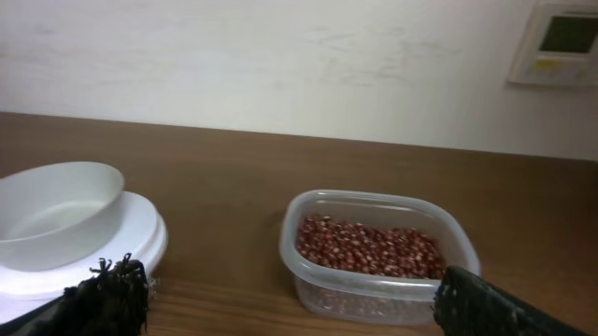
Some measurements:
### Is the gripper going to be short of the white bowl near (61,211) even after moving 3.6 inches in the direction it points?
yes

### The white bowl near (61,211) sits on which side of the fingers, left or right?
left

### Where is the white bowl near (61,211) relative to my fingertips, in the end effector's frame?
9.7 inches to the left, 4.0 inches down, 7.6 inches forward

